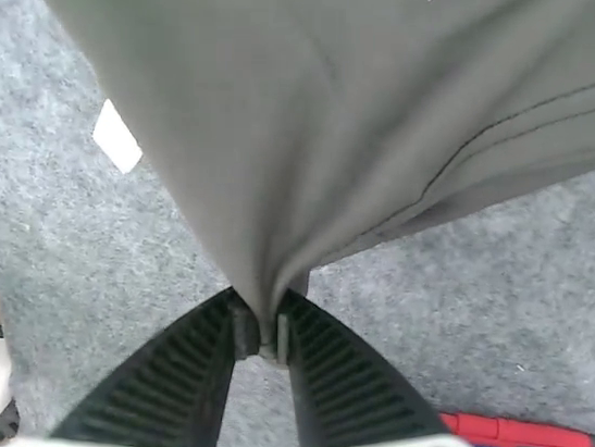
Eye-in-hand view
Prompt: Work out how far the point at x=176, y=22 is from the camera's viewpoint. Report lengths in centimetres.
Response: Somewhere near 14.2 cm.

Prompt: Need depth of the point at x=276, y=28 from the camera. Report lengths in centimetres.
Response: It's roughly 13.9 cm from the lens.

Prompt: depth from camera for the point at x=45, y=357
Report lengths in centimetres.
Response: It's about 22.8 cm away.

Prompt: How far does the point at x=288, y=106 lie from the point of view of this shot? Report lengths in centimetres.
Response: Somewhere near 14.7 cm.

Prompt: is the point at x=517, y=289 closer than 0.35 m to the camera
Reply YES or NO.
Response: YES

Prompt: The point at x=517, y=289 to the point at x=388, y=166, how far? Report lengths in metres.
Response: 0.073 m or so.

